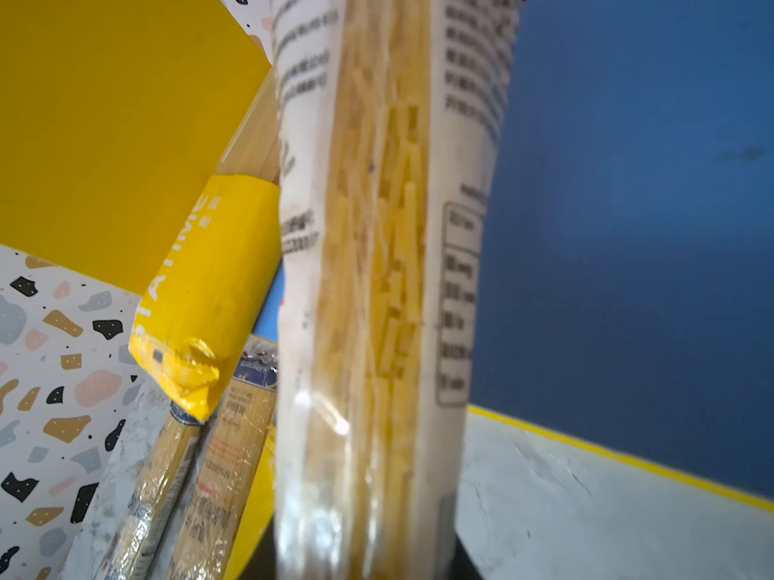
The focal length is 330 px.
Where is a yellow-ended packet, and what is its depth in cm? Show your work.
Location: (202, 300)
Edge pixels: (159, 269), (258, 311)
Apparent size = sqrt((258 - 159)^2 + (311 - 269)^2) = 108 px
True size: about 6.4 cm
Depth = focal length * true size / apparent size = 330 * 6.4 / 108 = 19.6 cm
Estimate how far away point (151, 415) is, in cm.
47.7
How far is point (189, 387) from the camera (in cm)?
17.1
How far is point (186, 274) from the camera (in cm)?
18.6
